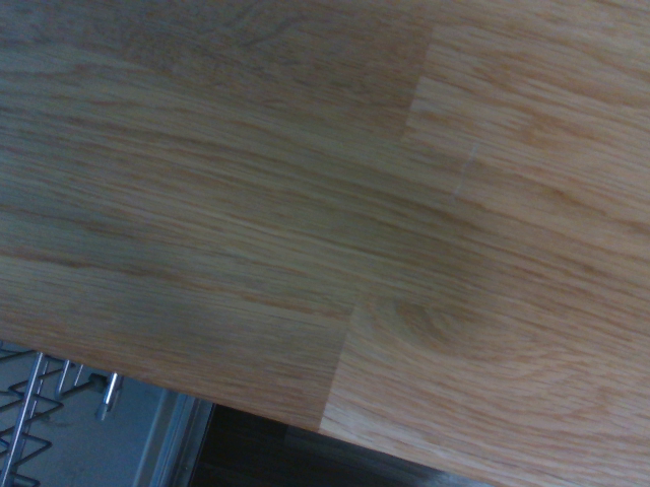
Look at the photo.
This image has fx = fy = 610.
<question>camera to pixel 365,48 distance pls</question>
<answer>Approx. 19.5 cm</answer>
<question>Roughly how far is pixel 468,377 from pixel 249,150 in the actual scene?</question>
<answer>Approx. 9.9 cm</answer>
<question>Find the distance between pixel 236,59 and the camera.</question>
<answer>Approx. 19.5 cm</answer>
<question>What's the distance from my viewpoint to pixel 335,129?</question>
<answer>Approx. 19.4 cm</answer>
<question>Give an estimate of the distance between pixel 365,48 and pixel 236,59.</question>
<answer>Approx. 4.1 cm</answer>
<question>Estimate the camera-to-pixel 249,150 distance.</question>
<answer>Approx. 19.5 cm</answer>
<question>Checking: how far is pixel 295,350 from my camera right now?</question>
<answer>Approx. 19.3 cm</answer>
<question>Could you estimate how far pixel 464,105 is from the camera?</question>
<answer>Approx. 19.4 cm</answer>
